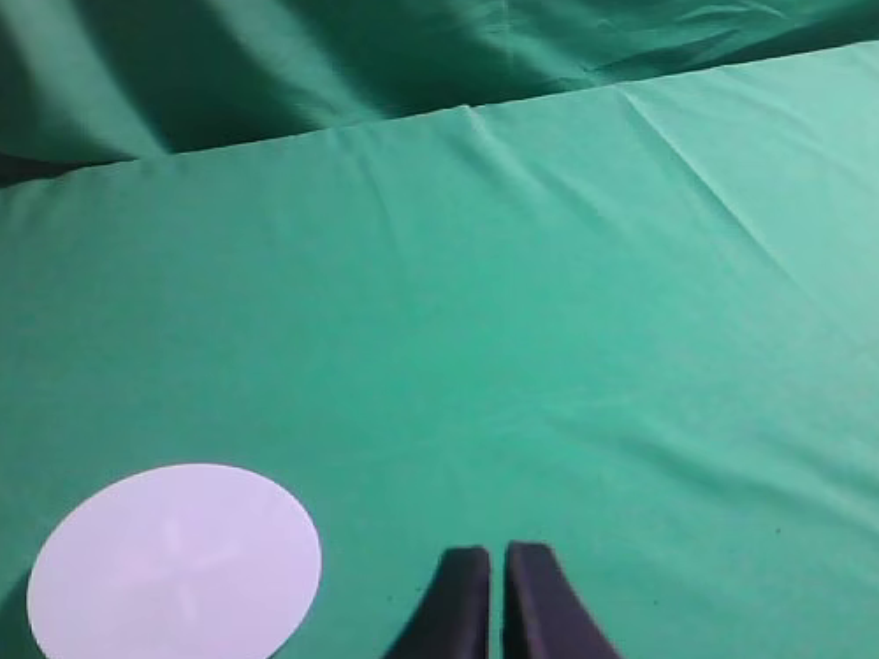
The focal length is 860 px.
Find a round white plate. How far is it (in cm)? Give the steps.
Location: (174, 580)
Opposite edges: (29, 582), (319, 582)
Size in pixels = 319 - 29 = 290 px
Real size ≈ 11.8 cm
Distance from the camera = focal length * real size / size in pixels = 860 * 11.8 / 290 = 35.0 cm
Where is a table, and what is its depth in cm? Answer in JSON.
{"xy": [661, 308], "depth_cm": 50.7}
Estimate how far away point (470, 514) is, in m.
0.40
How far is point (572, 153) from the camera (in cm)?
64.6
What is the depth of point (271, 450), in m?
0.43
